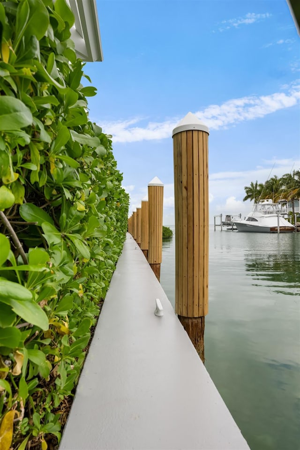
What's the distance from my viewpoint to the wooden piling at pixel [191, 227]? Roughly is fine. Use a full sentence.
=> The camera sees the wooden piling at pixel [191, 227] at a depth of 3.5 m.
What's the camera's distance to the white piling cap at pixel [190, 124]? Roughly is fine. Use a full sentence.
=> The camera sees the white piling cap at pixel [190, 124] at a depth of 3.4 m.
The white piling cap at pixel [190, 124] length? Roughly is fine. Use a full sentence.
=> The longest side of the white piling cap at pixel [190, 124] is approximately 0.4 m.
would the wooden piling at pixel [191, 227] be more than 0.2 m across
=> yes
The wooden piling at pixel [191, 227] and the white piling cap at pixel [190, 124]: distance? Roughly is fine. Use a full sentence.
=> The Euclidean distance from the wooden piling at pixel [191, 227] to the white piling cap at pixel [190, 124] measures 1.2 m.
